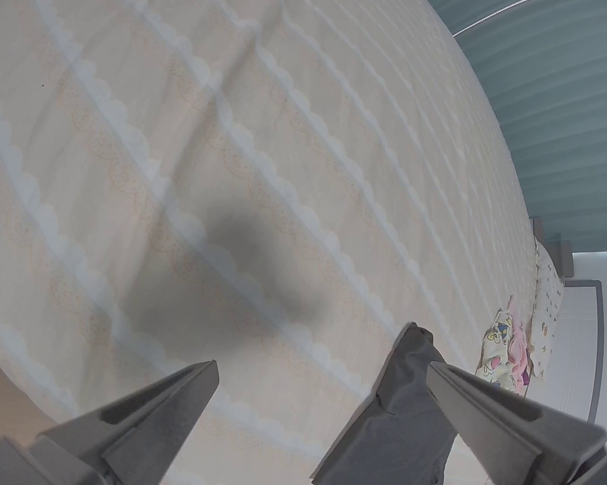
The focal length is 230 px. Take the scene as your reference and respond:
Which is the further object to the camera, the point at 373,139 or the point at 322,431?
the point at 373,139

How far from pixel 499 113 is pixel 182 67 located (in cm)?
160.1

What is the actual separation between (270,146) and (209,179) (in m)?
0.06

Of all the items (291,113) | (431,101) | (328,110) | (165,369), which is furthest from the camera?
(431,101)

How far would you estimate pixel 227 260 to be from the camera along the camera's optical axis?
15.6 centimetres

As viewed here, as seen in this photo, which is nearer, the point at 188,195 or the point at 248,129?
the point at 188,195

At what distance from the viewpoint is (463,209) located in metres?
0.37

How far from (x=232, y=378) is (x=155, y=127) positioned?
18.5 cm

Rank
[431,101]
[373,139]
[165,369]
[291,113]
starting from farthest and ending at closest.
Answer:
[431,101] > [373,139] > [291,113] > [165,369]

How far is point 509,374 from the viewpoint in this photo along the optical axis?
1.131 feet

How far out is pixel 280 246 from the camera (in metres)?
0.18

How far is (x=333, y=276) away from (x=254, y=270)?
7.3cm

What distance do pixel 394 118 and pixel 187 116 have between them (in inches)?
10.05

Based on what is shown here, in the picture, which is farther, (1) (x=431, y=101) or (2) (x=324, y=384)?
(1) (x=431, y=101)

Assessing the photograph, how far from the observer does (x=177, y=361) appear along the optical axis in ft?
0.42

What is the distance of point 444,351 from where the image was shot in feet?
0.98

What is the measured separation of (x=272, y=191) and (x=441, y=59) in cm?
67.0

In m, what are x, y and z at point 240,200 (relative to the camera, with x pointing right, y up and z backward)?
(-0.046, 0.031, -0.166)

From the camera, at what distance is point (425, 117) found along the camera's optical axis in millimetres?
329

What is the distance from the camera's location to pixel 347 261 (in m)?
0.21

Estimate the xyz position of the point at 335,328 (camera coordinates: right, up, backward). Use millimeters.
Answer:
(28, -77, -196)

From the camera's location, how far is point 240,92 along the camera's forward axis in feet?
0.56

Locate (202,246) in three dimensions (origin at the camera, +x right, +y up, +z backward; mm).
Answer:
(-68, -2, -149)
